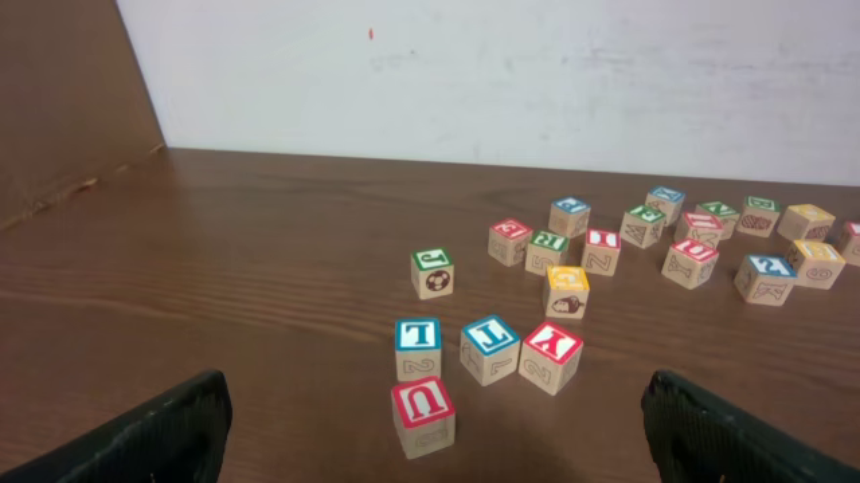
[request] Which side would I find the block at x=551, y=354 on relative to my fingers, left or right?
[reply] Right
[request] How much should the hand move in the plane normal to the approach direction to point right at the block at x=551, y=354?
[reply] 7.7 centimeters to the right and 11.6 centimeters down
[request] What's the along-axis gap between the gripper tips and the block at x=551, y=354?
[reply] 14.9 centimeters
